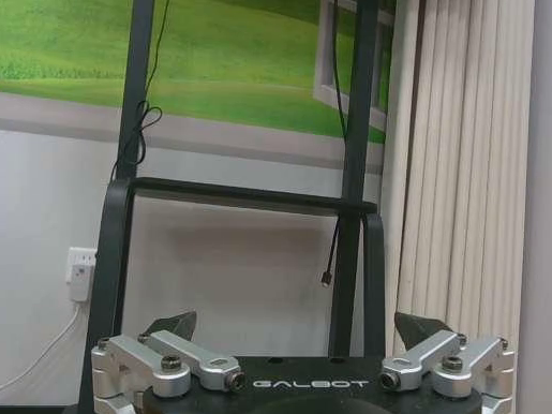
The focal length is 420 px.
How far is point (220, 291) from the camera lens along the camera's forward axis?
1.051m

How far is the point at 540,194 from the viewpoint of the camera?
106.2cm

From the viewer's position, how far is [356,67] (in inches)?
40.45

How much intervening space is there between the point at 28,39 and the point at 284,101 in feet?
2.028

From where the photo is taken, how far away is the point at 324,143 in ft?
3.672

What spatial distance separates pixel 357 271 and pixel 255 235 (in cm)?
27.0

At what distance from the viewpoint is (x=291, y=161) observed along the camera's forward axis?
109.9 cm

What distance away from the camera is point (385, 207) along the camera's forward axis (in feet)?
3.429

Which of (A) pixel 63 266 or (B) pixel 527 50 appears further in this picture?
(B) pixel 527 50

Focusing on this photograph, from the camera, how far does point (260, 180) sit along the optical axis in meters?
1.081

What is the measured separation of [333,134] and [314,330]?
1.715 ft

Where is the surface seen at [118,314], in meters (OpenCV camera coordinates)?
(-0.333, 0.228, 0.875)

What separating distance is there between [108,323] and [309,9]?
0.910 metres

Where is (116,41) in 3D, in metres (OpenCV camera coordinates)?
(-0.384, -0.398, 1.019)

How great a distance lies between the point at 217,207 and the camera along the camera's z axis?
1053 mm

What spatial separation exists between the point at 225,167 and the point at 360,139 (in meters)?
0.339

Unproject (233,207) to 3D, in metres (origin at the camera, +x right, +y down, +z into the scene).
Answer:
(-0.108, 0.002, 1.059)

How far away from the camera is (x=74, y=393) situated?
965mm

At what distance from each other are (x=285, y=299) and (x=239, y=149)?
0.404 metres

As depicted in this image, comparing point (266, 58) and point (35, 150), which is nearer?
point (35, 150)
